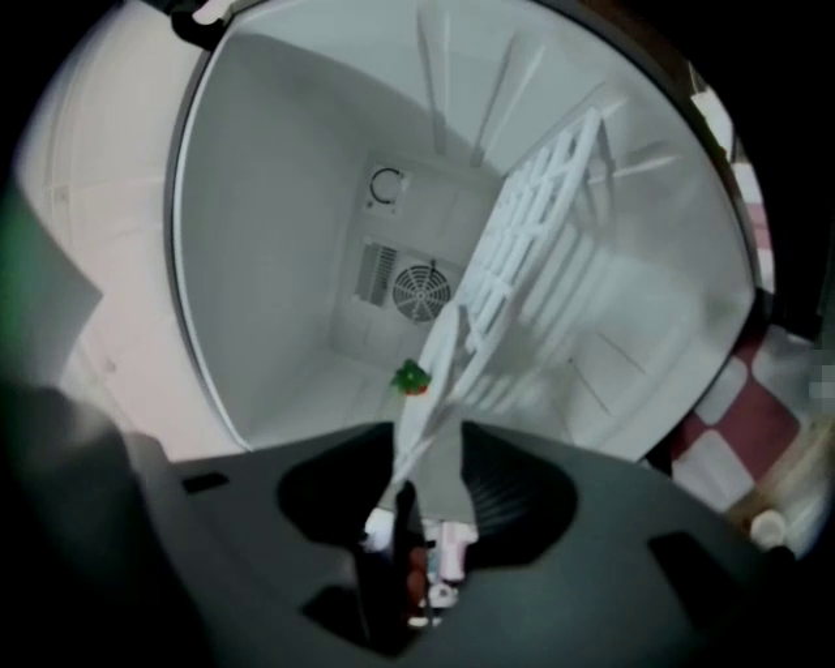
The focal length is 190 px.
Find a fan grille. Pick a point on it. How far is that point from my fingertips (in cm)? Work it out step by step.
Where the fingertips would meet: at (408, 421), depth ≈ 10.7 cm
Fan grille: at (422, 291), depth ≈ 26.6 cm
Forward = object depth - fingertip depth = 26.6 - 10.7 = 15.9 cm
Right of the fingertips ≈ 0.8 cm
Down from the fingertips ≈ -10.6 cm
Total distance = √(forward² + right² + down²) = √(15.9² + 0.8² + (-10.6)²) = 19.1 cm
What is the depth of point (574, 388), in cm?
23.5
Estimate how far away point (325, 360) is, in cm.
32.2
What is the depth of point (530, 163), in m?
0.112
